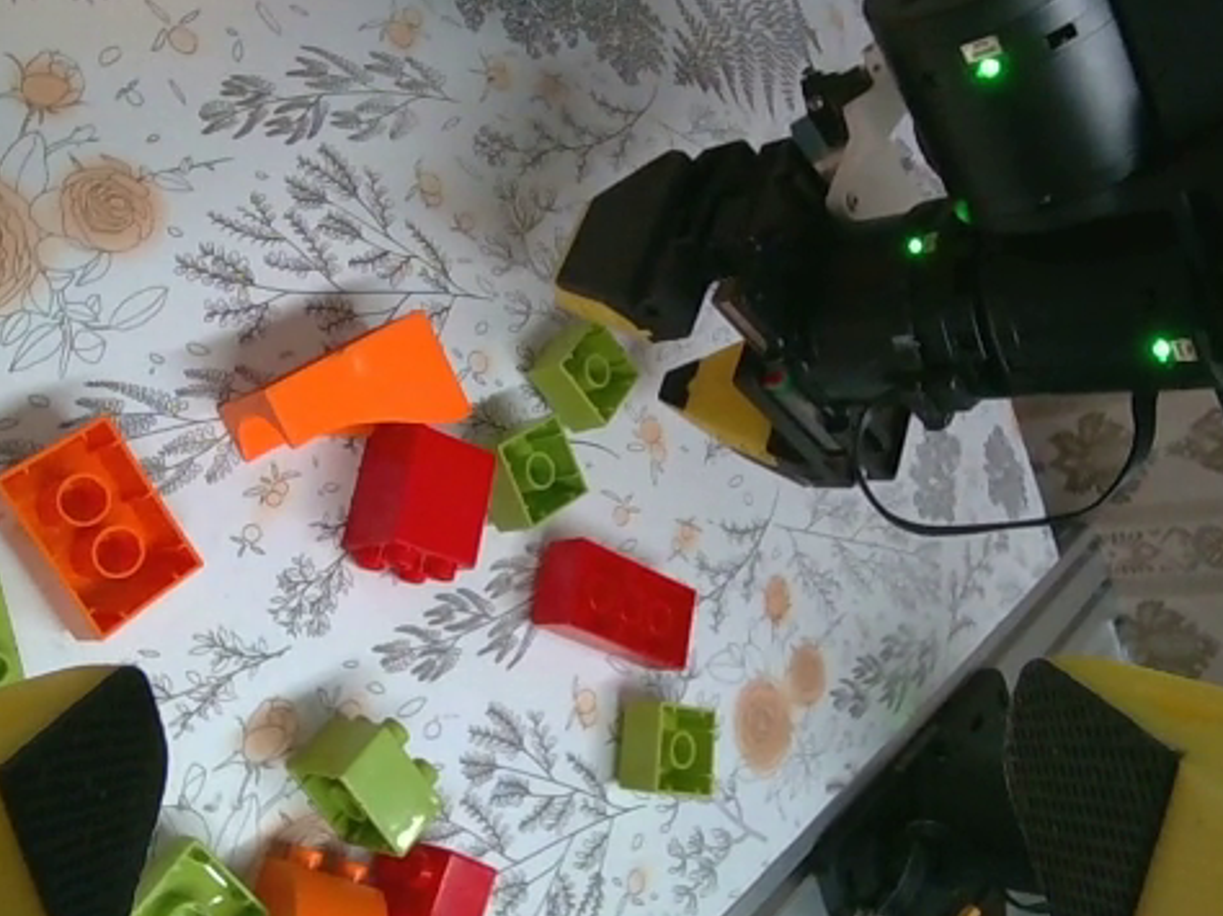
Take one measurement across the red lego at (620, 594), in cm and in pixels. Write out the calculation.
Real span ≈ 3.5 cm
Edges: (599, 648), (634, 559)
Span in the image = √((634 − 599)² + (648 − 559)²) = 96 px
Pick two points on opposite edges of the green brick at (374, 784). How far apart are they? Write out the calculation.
Real span ≈ 4.1 cm
Edges: (322, 729), (419, 833)
Span in the image = √((419 − 322)² + (833 − 729)²) = 142 px
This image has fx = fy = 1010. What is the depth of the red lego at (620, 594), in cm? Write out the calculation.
Distance = focal length × real span ÷ span in the image = 1010 × 3.5 ÷ 96 = 36.8 cm
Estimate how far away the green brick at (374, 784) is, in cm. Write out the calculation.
Distance = focal length × real span ÷ span in the image = 1010 × 4.1 ÷ 142 = 29.2 cm
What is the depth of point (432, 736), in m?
0.328
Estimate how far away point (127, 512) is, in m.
0.262
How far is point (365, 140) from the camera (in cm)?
36.3
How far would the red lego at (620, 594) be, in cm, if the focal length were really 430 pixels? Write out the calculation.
Distance = focal length × real span ÷ span in the image = 430 × 3.5 ÷ 96 = 15.7 cm
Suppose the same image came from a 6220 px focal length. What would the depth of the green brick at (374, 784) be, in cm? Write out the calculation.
Distance = focal length × real span ÷ span in the image = 6220 × 4.1 ÷ 142 = 179.6 cm
